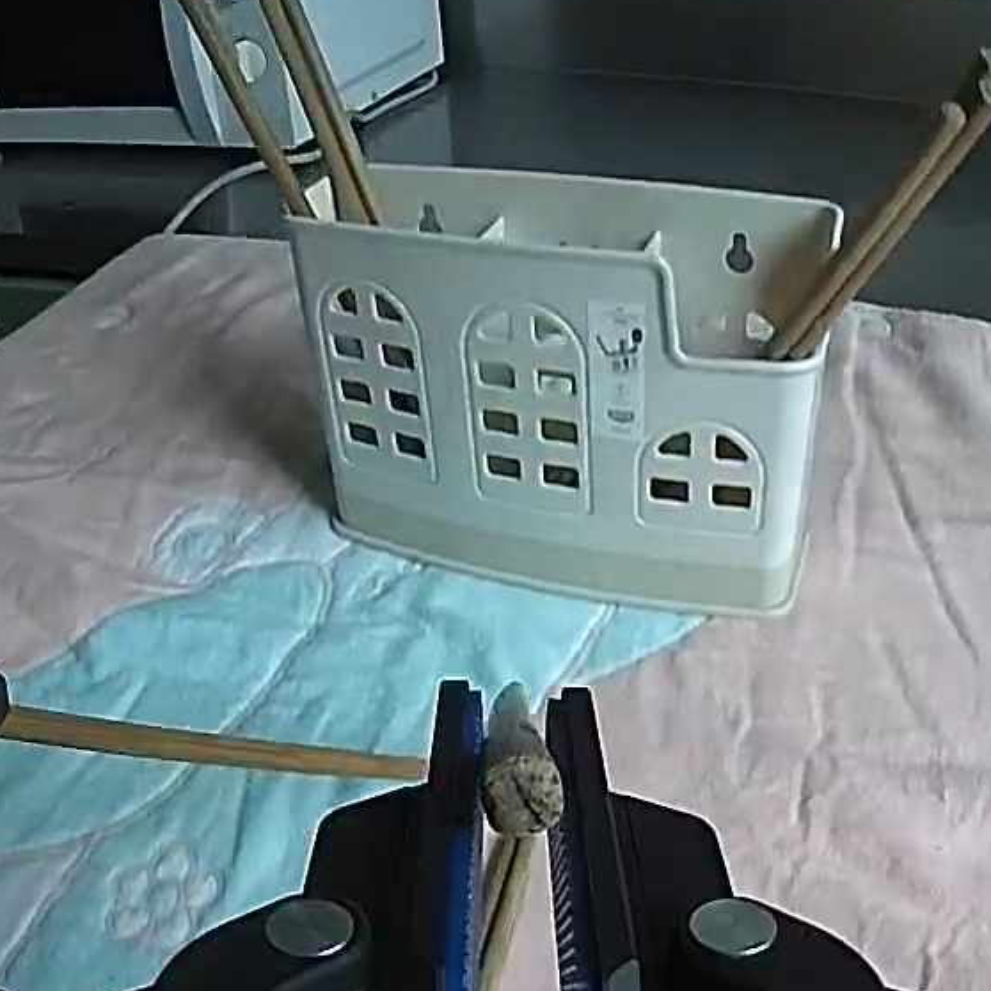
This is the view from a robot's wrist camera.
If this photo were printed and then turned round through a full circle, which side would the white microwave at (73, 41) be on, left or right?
left
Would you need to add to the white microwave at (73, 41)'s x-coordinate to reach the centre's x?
yes
